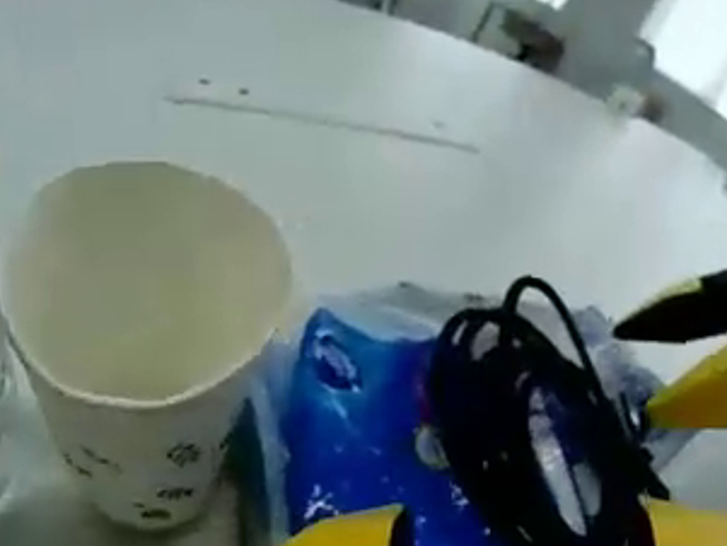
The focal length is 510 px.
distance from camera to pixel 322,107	412 mm
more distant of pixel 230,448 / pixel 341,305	pixel 341,305
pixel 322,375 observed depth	171 mm
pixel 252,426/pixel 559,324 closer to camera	pixel 252,426
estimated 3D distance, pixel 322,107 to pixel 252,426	323 mm
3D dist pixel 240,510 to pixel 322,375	53 mm
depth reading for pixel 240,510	143 mm
